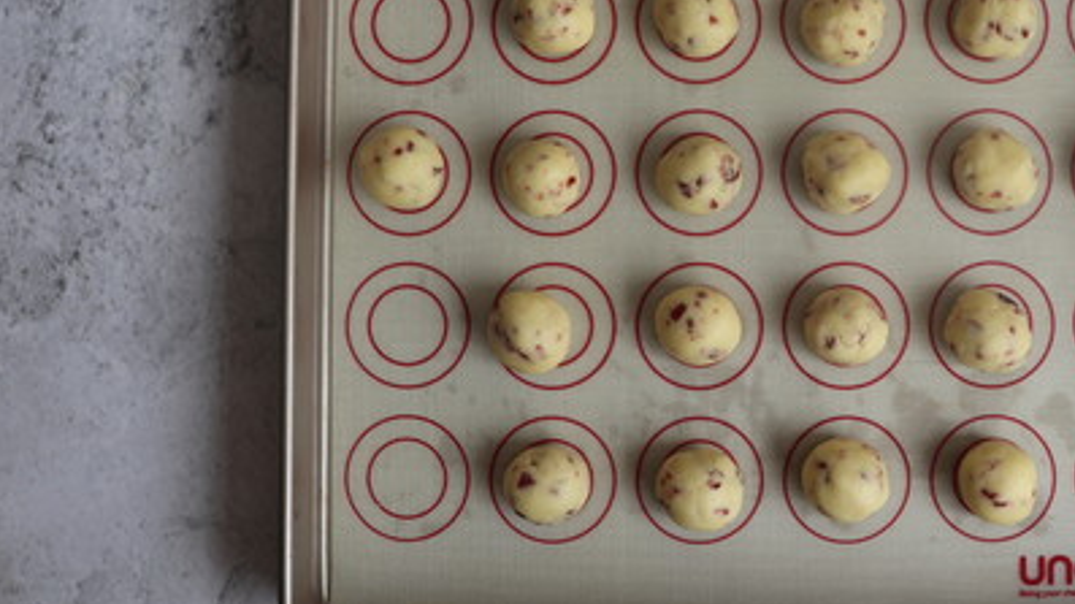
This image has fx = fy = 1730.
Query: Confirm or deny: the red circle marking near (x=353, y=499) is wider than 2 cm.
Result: Yes.
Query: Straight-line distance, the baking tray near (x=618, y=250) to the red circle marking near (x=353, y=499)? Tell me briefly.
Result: Around 11.2 cm.
